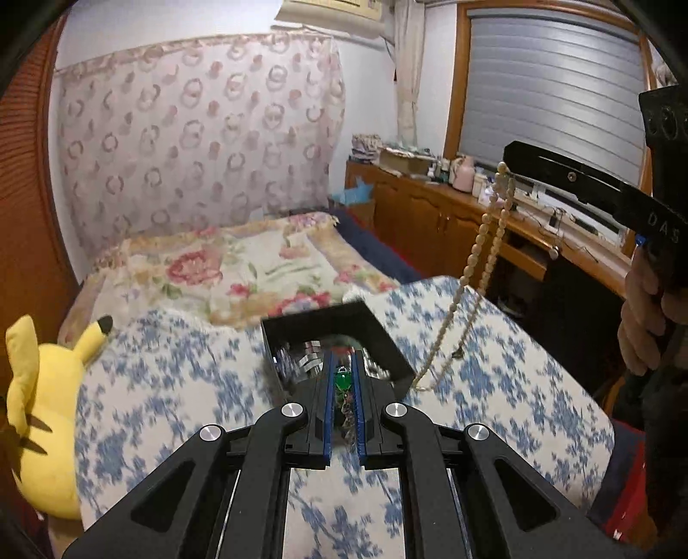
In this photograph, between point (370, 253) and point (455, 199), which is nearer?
point (370, 253)

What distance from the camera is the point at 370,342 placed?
0.323m

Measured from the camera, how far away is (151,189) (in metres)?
1.443

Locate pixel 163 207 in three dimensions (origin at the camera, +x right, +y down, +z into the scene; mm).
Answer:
(-1338, -633, 1568)

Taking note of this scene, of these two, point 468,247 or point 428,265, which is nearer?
point 468,247

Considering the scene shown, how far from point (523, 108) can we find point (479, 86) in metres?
0.401

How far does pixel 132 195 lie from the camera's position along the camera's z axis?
4.510ft

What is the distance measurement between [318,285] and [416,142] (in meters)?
1.705

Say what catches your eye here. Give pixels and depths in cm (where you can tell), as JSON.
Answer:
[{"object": "black jewelry box", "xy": [344, 320], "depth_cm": 33.4}, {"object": "bed", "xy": [516, 387], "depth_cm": 29.7}, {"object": "green-stoned trinket", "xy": [343, 381]}]

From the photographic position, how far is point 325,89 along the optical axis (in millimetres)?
1657

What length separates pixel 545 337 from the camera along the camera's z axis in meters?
0.689

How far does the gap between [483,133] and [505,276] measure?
105.0cm

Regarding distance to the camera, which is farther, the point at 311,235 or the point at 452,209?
the point at 452,209

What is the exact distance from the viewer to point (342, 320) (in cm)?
33.1

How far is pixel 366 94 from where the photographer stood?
6.055 feet

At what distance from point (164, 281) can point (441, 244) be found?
149.6cm

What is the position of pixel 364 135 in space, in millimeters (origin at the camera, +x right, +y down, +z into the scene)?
(193, -1408, 2079)

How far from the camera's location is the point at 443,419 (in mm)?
263
